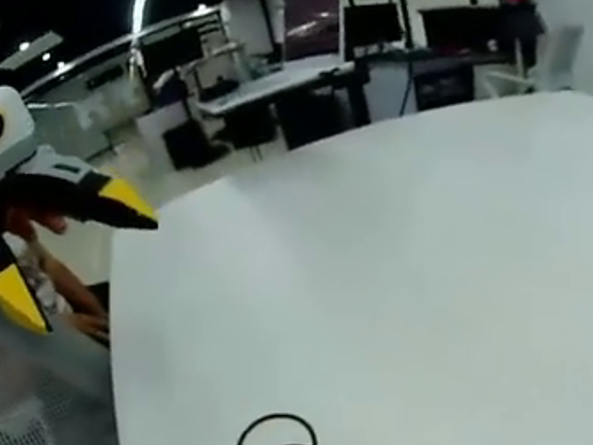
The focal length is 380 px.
> Guess how far point <205, 291> is from the lens. No need to be exact.
31 cm
> distance camera point <350, 406>
No need to be exact.
18 cm
> Give me the range from the camera to point <126, 96>. No need to be exact.
455 cm
> Between point <526, 55> and point <586, 73>, which is further from where the shot was taken?
Point <526, 55>
> Let me know whether point <258, 378> is farther from the camera than 50 cm.
Nope
> Tell me if point <556, 259> is beyond 43 cm from the camera.
Nope
